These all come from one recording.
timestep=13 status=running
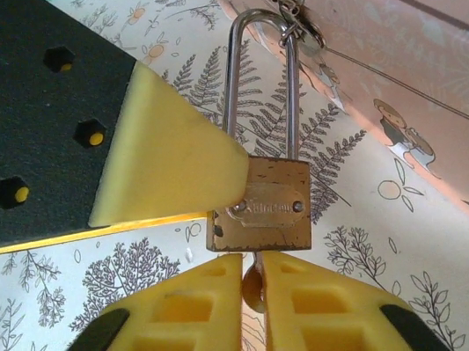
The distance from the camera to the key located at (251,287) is 9.0 cm.
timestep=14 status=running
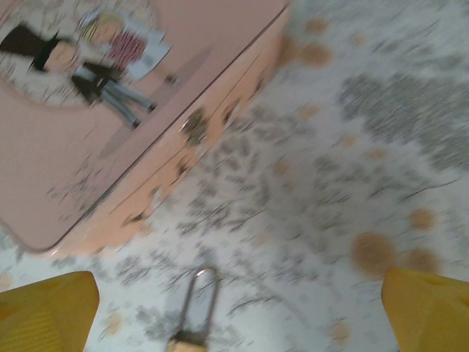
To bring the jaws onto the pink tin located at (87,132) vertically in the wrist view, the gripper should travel 2.1 cm up.
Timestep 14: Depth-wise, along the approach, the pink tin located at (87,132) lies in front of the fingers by 10.3 cm.
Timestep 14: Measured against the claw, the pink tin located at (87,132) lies left.
